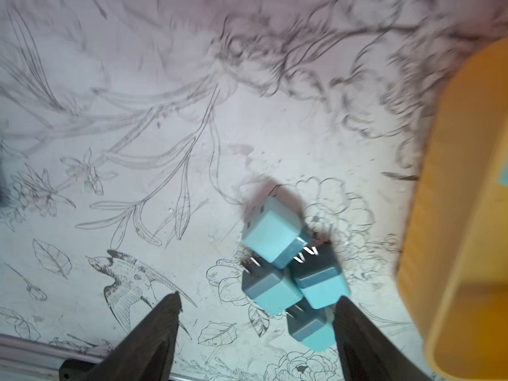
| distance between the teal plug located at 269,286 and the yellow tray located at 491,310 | 9 inches |
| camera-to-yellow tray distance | 8 inches |
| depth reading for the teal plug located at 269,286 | 8 inches |
